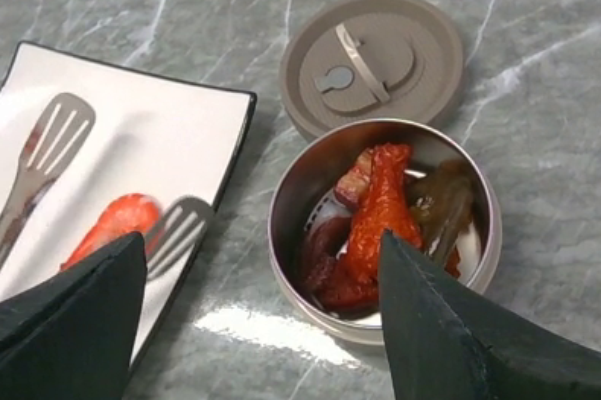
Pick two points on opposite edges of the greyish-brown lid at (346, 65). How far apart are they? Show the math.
True size ≈ 11.2 cm
Edge pixels: (282, 72), (462, 53)
Size in pixels = √((462 - 282)² + (72 - 53)²) = 181 px
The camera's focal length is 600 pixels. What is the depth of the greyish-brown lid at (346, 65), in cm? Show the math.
Depth = focal length × true size / size in pixels = 600 × 11.2 / 181 = 37.1 cm
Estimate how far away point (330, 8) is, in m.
0.400
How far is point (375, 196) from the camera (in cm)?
30.1
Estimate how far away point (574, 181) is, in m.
0.324
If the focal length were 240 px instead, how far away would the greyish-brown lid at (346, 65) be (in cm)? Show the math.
Depth = focal length × true size / size in pixels = 240 × 11.2 / 181 = 14.9 cm
